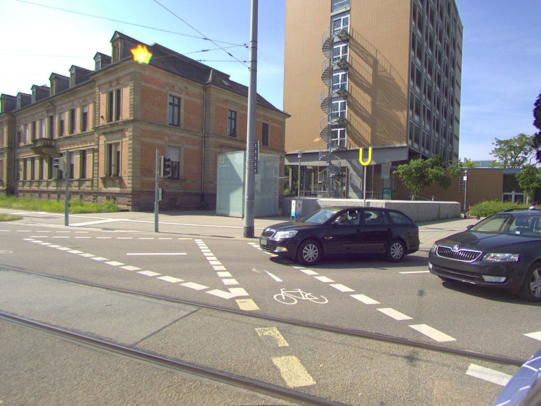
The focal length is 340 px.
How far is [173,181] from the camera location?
27573 mm

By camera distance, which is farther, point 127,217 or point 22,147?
point 22,147

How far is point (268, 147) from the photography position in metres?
37.7

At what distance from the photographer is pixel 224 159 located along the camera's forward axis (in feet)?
74.9

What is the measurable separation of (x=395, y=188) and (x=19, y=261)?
4320 centimetres

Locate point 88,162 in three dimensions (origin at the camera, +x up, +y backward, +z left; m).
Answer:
(3.61, -30.50, 16.73)

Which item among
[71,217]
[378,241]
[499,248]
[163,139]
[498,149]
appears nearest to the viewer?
[499,248]

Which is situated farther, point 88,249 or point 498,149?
point 498,149

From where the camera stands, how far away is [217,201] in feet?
76.8

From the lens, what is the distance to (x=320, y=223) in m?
8.48

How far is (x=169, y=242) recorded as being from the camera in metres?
11.6

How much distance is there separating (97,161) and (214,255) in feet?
76.6

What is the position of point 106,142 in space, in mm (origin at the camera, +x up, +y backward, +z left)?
(4703, -27041, 13389)

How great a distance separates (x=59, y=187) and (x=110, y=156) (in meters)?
11.5

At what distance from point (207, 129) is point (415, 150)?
2838 cm

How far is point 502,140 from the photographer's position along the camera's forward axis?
7775 cm

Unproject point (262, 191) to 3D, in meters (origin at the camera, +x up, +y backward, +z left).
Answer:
(0.73, -22.72, 0.53)

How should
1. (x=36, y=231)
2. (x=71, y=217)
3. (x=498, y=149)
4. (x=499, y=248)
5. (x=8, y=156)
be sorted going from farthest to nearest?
(x=498, y=149) > (x=8, y=156) > (x=71, y=217) > (x=36, y=231) > (x=499, y=248)

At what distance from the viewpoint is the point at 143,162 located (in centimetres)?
2532

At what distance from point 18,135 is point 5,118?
108 inches

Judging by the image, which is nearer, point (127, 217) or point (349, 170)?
point (127, 217)

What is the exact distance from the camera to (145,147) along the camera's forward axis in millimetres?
25488

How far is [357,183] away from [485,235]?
38.5m
